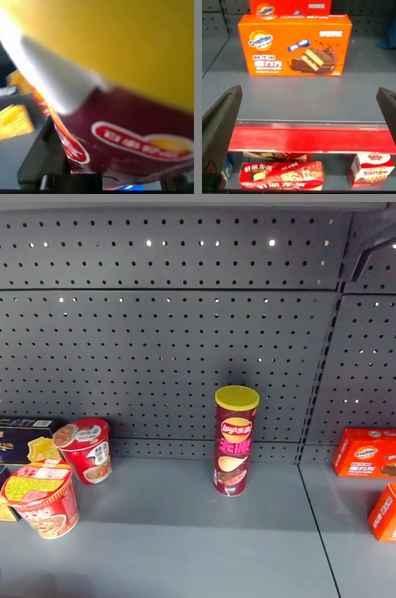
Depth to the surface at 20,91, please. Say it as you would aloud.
two hundred ninety-one millimetres
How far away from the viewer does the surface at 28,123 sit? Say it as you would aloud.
three hundred twenty-eight millimetres
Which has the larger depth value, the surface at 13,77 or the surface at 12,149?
the surface at 13,77
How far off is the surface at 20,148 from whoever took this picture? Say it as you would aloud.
three hundred twenty-one millimetres
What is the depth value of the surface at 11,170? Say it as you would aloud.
two hundred ninety millimetres
